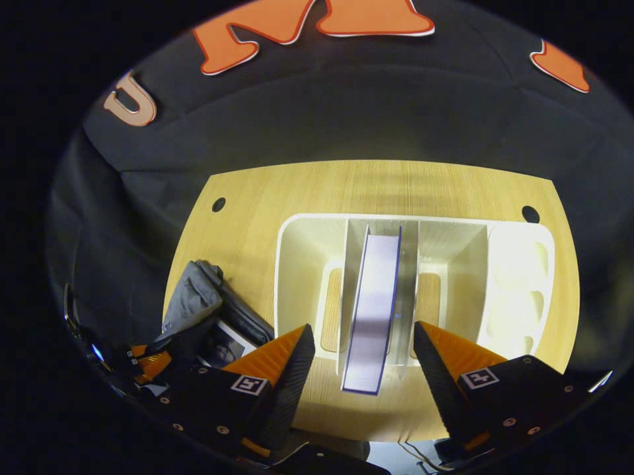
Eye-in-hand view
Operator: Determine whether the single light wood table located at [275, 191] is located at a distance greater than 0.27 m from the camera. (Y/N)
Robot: Y
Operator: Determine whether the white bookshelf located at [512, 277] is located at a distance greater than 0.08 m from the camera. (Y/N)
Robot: Y
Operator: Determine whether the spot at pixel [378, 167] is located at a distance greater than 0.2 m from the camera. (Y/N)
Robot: Y
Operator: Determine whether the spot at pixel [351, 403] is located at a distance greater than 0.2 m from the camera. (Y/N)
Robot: Y
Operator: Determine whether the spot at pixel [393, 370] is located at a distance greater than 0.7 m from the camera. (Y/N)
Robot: N
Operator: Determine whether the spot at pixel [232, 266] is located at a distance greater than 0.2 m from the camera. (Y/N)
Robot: Y
